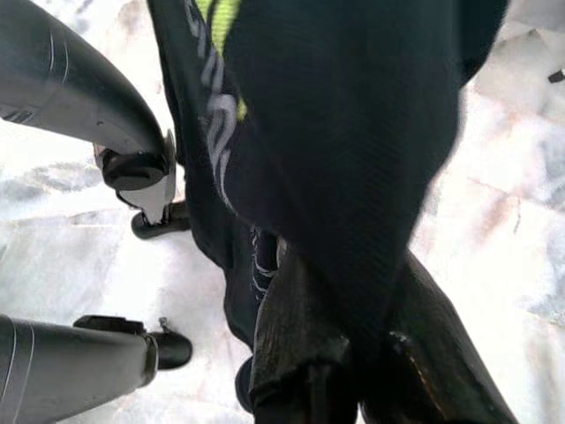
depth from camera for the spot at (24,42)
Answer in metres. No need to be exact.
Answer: 0.27m
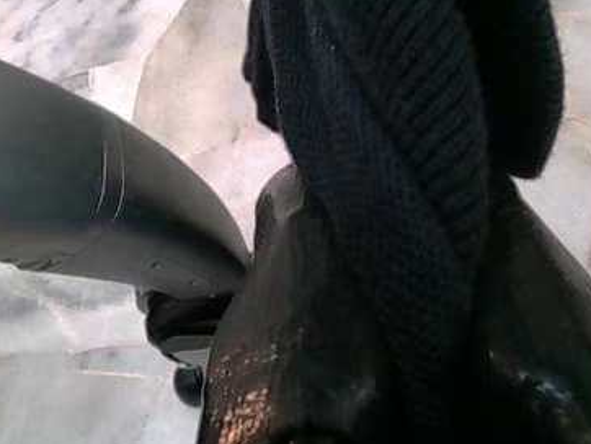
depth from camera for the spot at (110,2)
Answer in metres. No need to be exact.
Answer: 1.14m
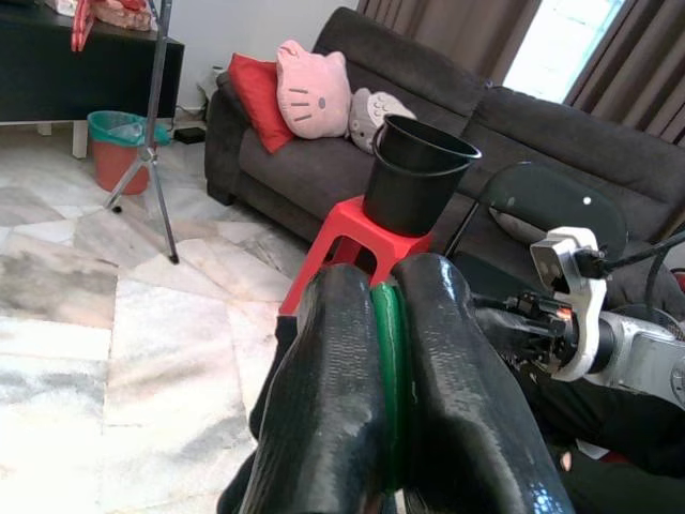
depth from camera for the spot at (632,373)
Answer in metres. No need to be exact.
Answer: 0.36m
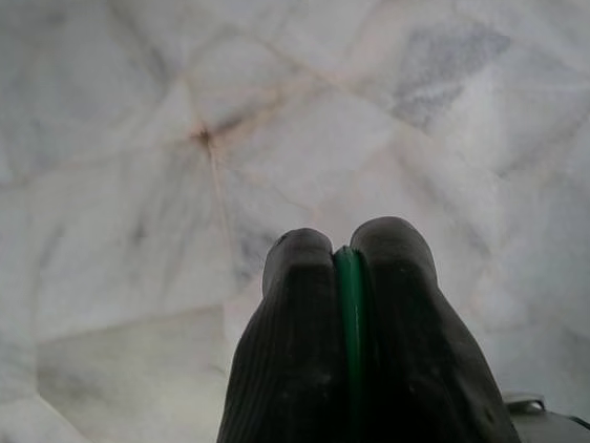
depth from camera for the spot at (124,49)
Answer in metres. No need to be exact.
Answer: 0.87m
